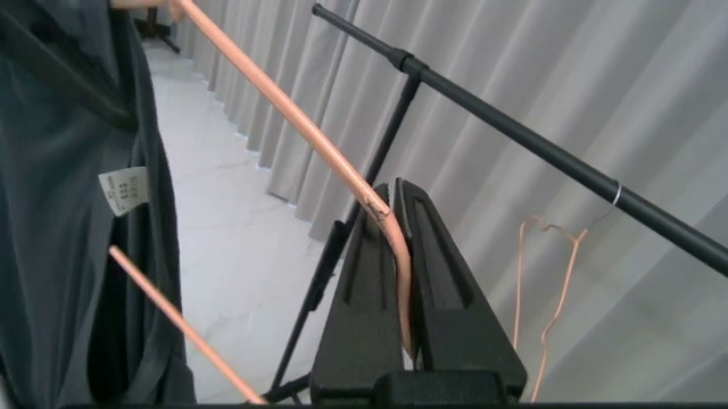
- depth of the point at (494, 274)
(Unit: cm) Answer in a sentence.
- The distance between the lens and the point at (494, 274) is 127.5 centimetres.
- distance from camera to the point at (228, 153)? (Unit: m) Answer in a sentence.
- The distance between the lens and the point at (228, 153) is 2.330 metres.
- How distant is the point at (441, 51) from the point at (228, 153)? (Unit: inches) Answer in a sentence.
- The segment joining the point at (228, 153) and the point at (441, 51) has a length of 60.3 inches.
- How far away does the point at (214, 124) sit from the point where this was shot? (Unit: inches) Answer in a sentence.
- The camera sees the point at (214, 124) at a depth of 100.7 inches.
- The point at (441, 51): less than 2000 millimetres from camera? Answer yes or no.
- Yes
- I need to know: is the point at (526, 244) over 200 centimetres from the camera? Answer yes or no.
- No
